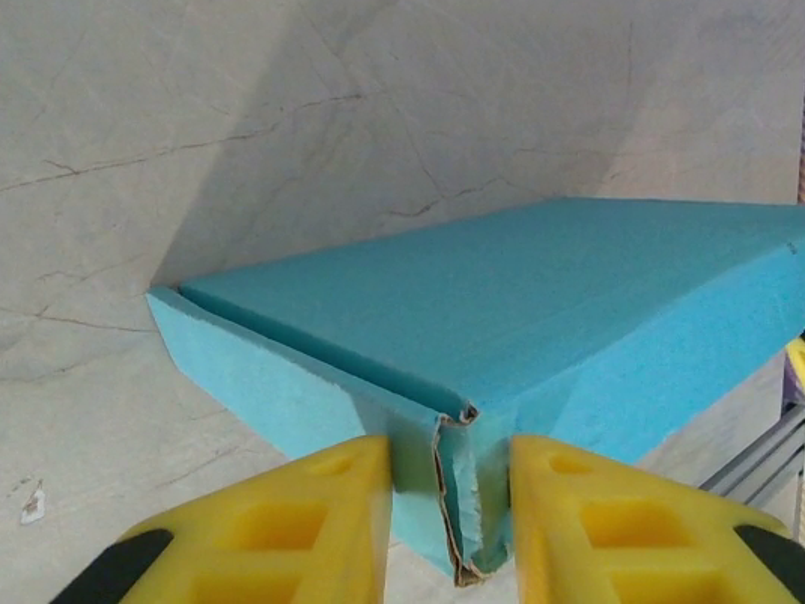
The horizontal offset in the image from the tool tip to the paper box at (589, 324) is 2.9 centimetres to the right.
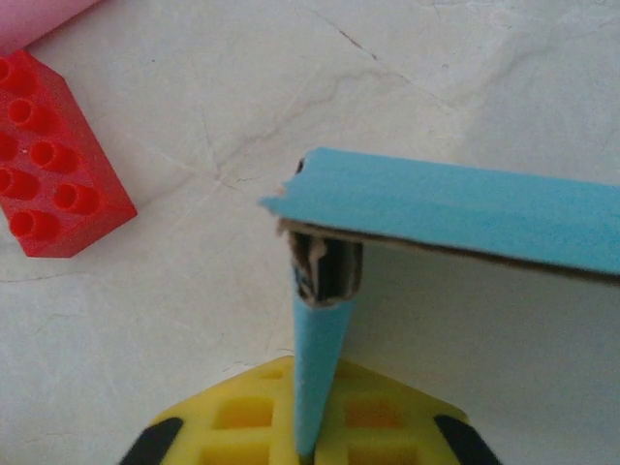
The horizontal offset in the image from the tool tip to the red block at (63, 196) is 7.6 centimetres to the left.
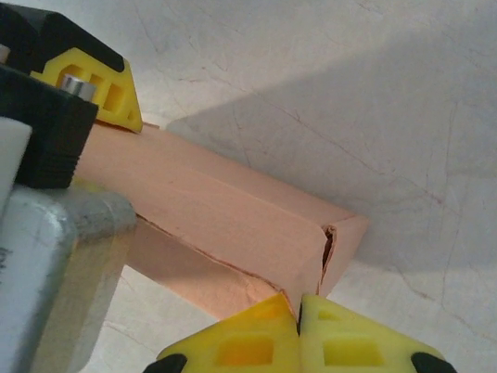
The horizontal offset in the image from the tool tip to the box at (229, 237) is 2.0 centimetres to the left.
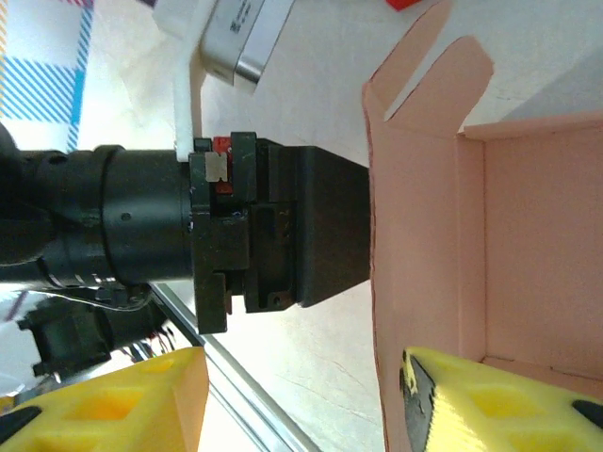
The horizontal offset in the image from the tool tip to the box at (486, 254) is 12.0 centimetres to the right.
